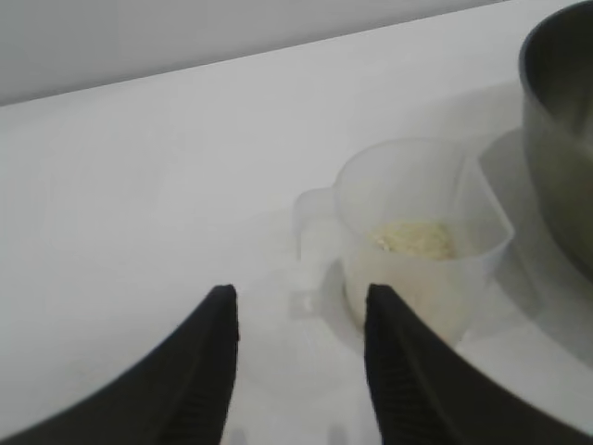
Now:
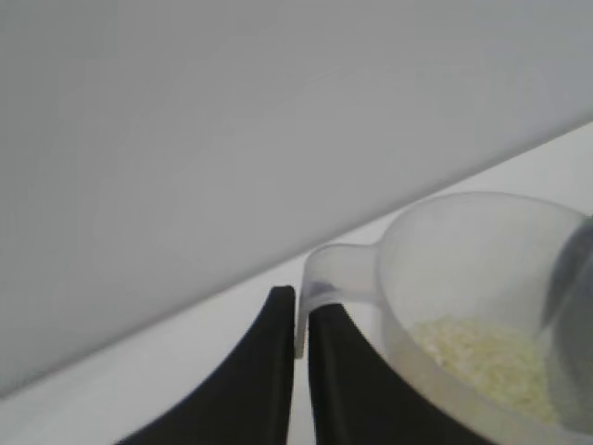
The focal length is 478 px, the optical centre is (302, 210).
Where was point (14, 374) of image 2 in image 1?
out of view
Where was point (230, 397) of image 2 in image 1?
on the gripper
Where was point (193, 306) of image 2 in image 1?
[178, 71]
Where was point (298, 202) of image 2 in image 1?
out of view
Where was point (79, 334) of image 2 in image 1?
[65, 66]
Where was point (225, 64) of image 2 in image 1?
out of view
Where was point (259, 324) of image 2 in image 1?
on the gripper
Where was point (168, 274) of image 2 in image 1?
[159, 28]
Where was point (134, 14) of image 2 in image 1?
out of view
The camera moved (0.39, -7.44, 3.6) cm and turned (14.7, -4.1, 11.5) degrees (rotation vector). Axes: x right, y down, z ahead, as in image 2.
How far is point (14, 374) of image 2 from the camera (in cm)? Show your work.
In image 1: out of view, so can't triangulate
Depth by eye ≈ 38.2 cm
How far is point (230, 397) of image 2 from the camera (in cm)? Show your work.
In image 1: it moves with the camera, so can't triangulate
Depth by eye ≈ 7.2 cm
